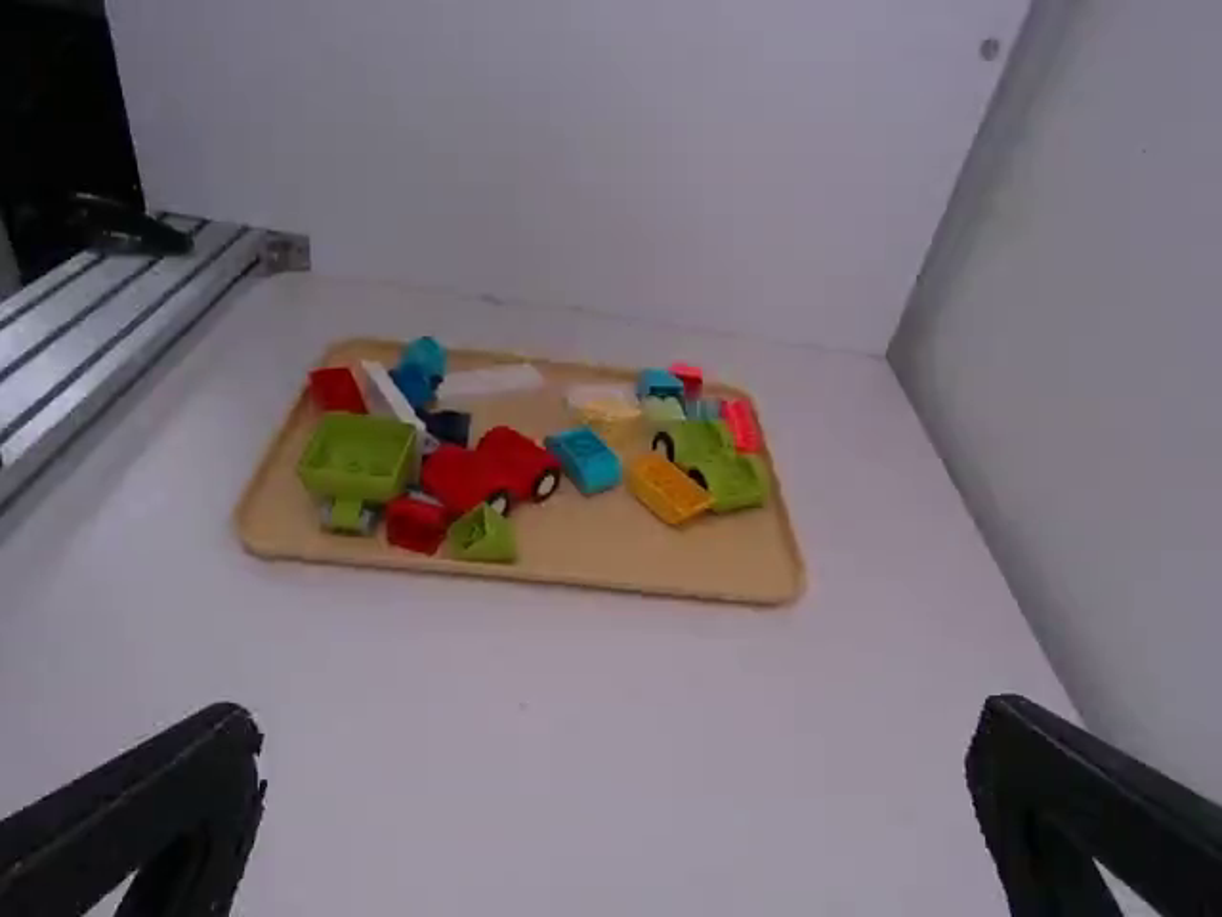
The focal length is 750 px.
Input: From the camera's spot, on which side of the blue block at 592,467 should I tell someone to look for the green vehicle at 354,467, right or left?
Output: left
Input: Which way, left or right in the camera's view, would the blue block at 592,467 move if kicked on the side turned toward the green vehicle?
Output: right
